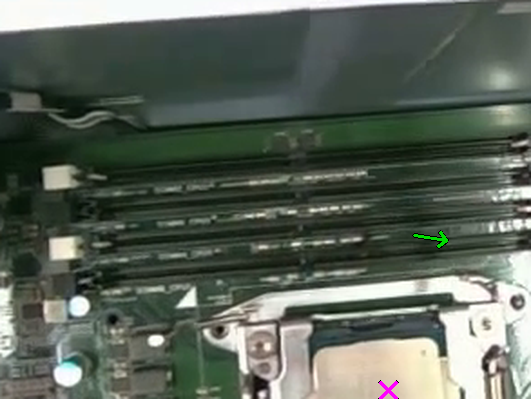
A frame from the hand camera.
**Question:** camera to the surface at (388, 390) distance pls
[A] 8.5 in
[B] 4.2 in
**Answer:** A

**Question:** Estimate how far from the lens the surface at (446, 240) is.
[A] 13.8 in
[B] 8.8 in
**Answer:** B

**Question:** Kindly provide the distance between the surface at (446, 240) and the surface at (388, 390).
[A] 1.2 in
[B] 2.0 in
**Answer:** B

